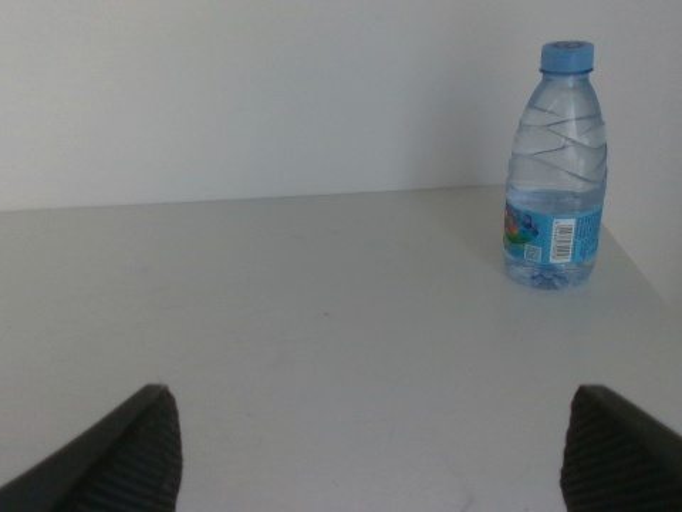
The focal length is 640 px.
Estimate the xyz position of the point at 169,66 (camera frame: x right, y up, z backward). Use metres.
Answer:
(-0.155, 0.172, -0.585)

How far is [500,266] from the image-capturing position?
50.7 cm

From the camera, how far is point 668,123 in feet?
1.97

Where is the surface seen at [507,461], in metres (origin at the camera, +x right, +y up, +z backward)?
(0.085, -0.105, -0.329)

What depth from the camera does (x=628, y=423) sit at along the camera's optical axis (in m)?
0.10

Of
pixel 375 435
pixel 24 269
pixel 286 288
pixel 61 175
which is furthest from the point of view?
pixel 61 175

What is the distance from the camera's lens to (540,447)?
1.105 ft

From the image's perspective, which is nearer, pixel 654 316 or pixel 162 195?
pixel 654 316

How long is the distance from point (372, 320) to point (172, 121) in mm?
299

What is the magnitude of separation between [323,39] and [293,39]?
0.03 meters

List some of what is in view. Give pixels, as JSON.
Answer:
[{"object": "water bottle", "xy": [556, 169]}]

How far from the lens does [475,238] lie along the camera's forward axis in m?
0.55

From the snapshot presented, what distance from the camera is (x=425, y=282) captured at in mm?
491

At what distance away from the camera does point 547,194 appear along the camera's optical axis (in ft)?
1.41

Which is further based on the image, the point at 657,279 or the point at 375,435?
the point at 657,279

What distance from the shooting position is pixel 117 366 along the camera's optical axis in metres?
0.42

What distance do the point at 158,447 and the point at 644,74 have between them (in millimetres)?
595

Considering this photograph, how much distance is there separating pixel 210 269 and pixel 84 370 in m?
0.14
